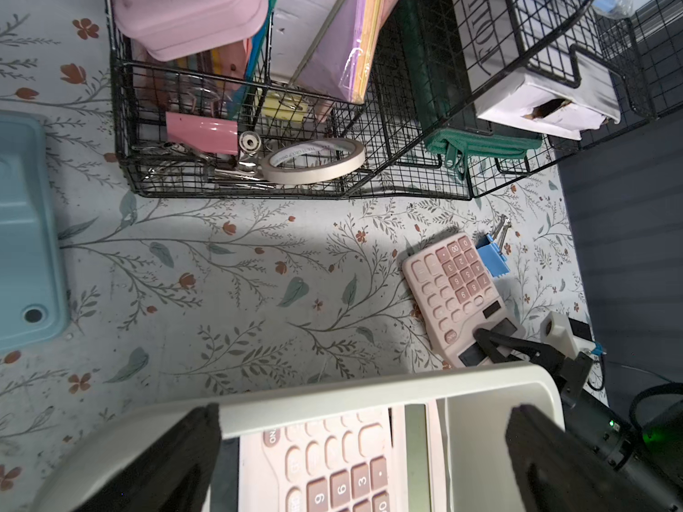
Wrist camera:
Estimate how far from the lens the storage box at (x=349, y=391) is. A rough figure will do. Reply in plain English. Judging by eye, the storage box at (x=349, y=391) is 6 inches from the camera.
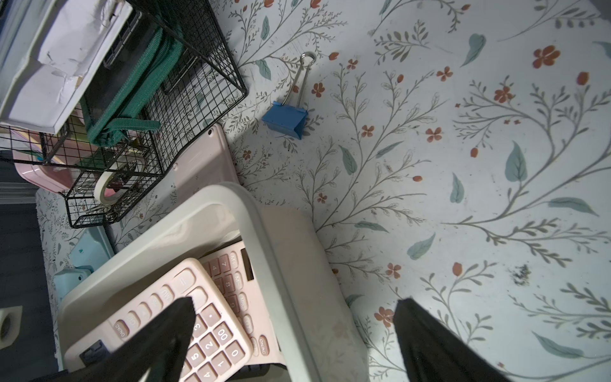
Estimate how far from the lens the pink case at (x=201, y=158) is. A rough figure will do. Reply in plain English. Judging by eye, the pink case at (x=201, y=158) is 13 inches from the camera.
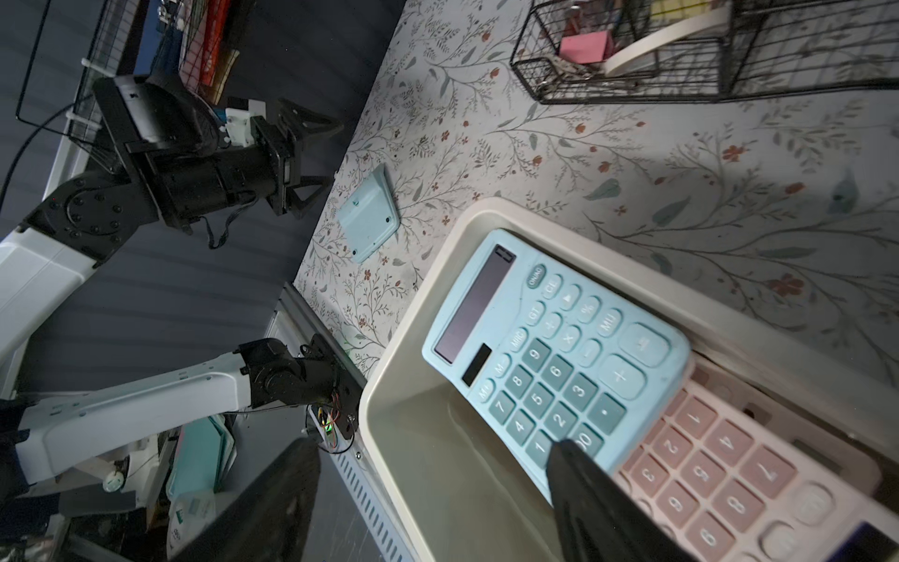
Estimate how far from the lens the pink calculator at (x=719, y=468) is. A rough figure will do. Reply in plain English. Judging by eye, the pink calculator at (x=719, y=468) is 7 inches from the camera.
